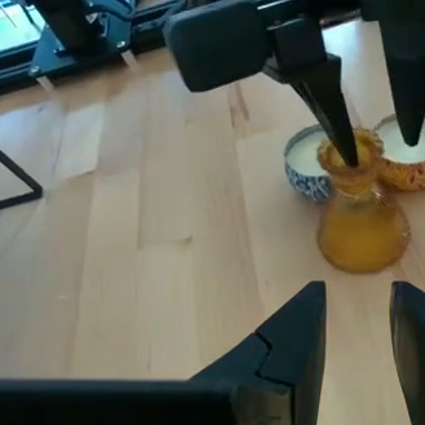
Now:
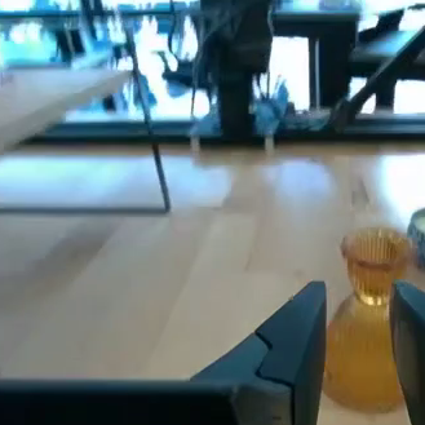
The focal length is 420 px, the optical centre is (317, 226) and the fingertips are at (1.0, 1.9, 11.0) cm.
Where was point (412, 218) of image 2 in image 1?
[286, 153]
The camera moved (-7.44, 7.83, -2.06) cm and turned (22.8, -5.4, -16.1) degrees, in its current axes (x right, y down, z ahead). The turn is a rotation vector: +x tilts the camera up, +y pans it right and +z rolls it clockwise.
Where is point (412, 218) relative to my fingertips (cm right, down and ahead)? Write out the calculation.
Same point in image 1: (286, 153)
Lens distortion: small
Corrected for the turn = (286, 153) rotated by (-22.8, 5.4, 16.1) degrees = (323, 320)
Disparity in y = 320 - 218 = 102 px
Pixels from centre = 320 - 226 = 94 px
Depth = (focal length * move down - pixels from centre * move ahead) / disparity = (420 * 7.83 - 94 * (-2.06)) / 102 = (3288.6 - (-193.64)) / 102 = 3482.24 / 102 = 34.1 cm
Right of the camera = (x - centre x) * depth / focal length = (412 - 317) * 34.1 / 420 = 7.7 cm
Down from the camera = (y - centre y) * depth / focal length = (218 - 226) * 34.1 / 420 = -0.6 cm
Offset = (right, down, depth) - fingertips = (7.7, -0.6, 34.1) - (1.0, 1.9, 11.0) = (6.7, -2.5, 23.1) cm
Is that point where the fingertips would close? no
